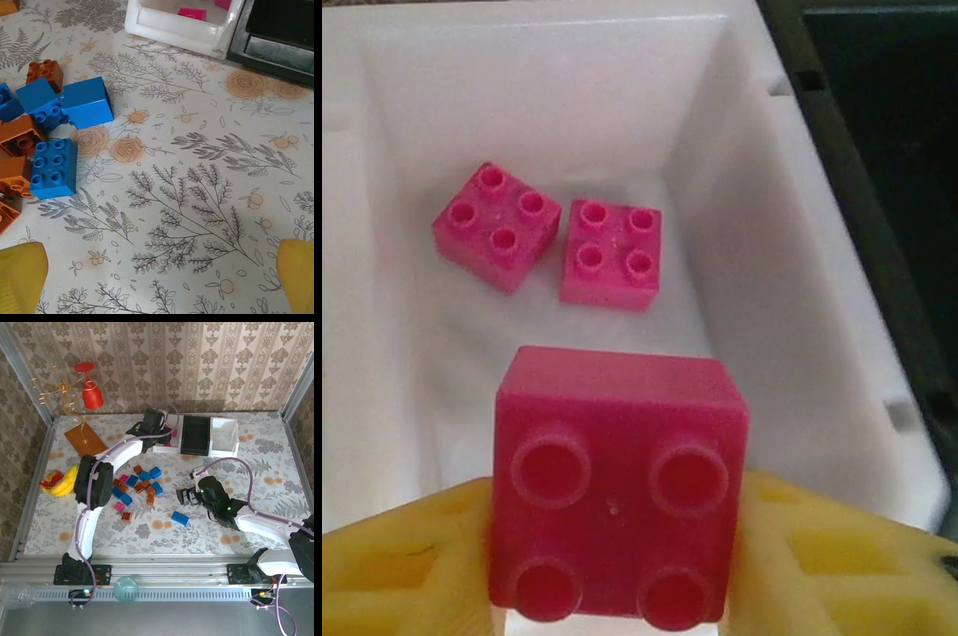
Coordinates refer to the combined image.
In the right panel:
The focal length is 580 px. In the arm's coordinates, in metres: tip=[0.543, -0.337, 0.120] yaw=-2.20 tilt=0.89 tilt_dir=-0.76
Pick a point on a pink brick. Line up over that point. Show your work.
Pink brick: at (621, 485)
Going straight down, the gripper lands at: (610, 500)
Gap right in the picture ≈ -0.003 m
Gap up in the picture ≈ 0.000 m
Picture right, in the arm's axes = (cos(yaw), sin(yaw)) = (cos(-2.20), sin(-2.20)) = (-0.589, -0.808)
Picture up, in the arm's axes = (-sin(yaw), cos(yaw)) = (0.808, -0.589)
Move = gap right * picture right + gap up * picture up = -0.003 * (-0.589, -0.808) + 0.000 * (0.808, -0.589) = (0.002, 0.002) m
Goal = tip + move = (0.543, -0.337) + (0.002, 0.002) = (0.545, -0.335) m
Distance to move = sqrt(0.002^2 + 0.002^2) = 0.003 m
Lined up to begin with (within 0.02 m)? 0.003 < 0.02, so yes
